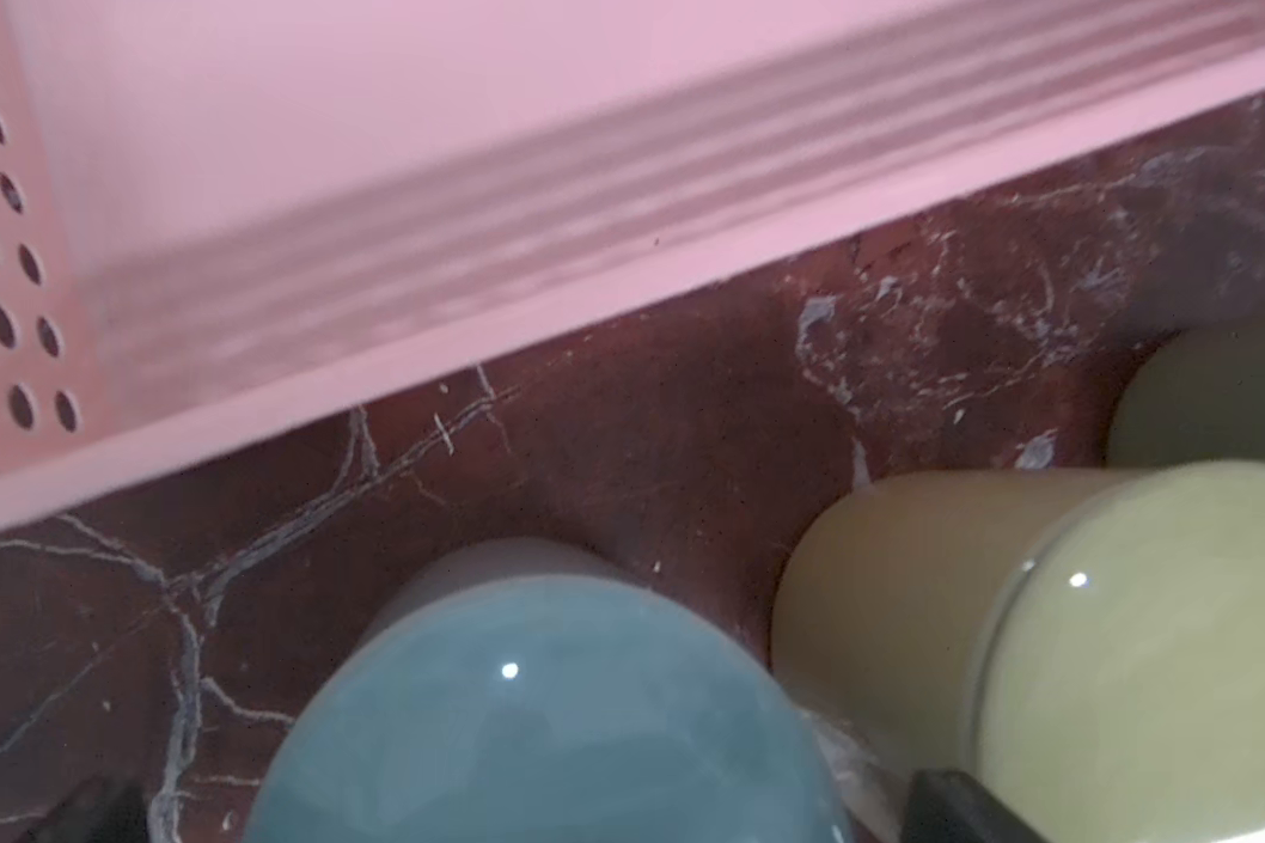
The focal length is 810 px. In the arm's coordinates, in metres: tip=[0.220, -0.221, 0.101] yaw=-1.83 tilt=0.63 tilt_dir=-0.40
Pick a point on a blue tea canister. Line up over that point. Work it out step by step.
Blue tea canister: at (545, 795)
Spot straight below the gripper: (524, 807)
Offset right in the picture: about 0.001 m
Offset up in the picture: about 0.007 m
Picture right, in the arm's axes = (cos(yaw), sin(yaw)) = (cos(-1.83), sin(-1.83)) = (-0.256, -0.967)
Picture up, in the arm's axes = (-sin(yaw), cos(yaw)) = (0.967, -0.256)
Move = offset right * picture right + offset up * picture up = 0.001 * (-0.256, -0.967) + 0.007 * (0.967, -0.256) = (0.007, -0.003) m
Target = tip + move = (0.220, -0.221) + (0.007, -0.003) = (0.227, -0.224) m
Length of the move = sqrt(0.007^2 + (-0.003)^2) = 0.008 m
Lined up to begin with (within 0.02 m)? 0.008 < 0.02, so yes
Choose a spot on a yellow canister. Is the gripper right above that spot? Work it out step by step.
Yellow canister: at (1179, 670)
Spot straight below the gripper: (524, 807)
Offset right in the picture: about 0.087 m
Offset up in the picture: about 0.013 m
Picture right, in the arm's axes = (cos(yaw), sin(yaw)) = (cos(-1.83), sin(-1.83)) = (-0.256, -0.967)
Picture up, in the arm's axes = (-sin(yaw), cos(yaw)) = (0.967, -0.256)
Move = offset right * picture right + offset up * picture up = 0.087 * (-0.256, -0.967) + 0.013 * (0.967, -0.256) = (-0.010, -0.087) m
Target = tip + move = (0.220, -0.221) + (-0.010, -0.087) = (0.210, -0.308) m
Length of the move = sqrt((-0.010)^2 + (-0.087)^2) = 0.088 m
Lined up (within 0.02 m)? 0.088 >= 0.02, so no
